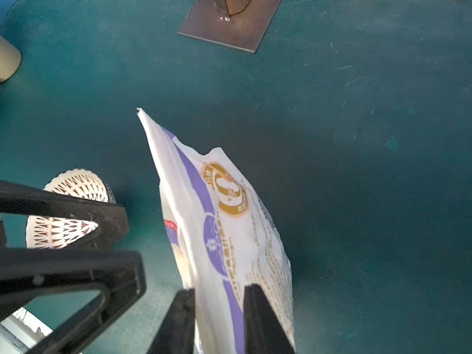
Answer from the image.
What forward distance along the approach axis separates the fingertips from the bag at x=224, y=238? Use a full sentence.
Counting only the direction the gripper points, the bag is ahead of the jaw tips by 3.3 centimetres.
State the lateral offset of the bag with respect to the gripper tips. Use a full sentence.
Measured sideways from the fingers, the position of the bag is 0.6 centimetres right.
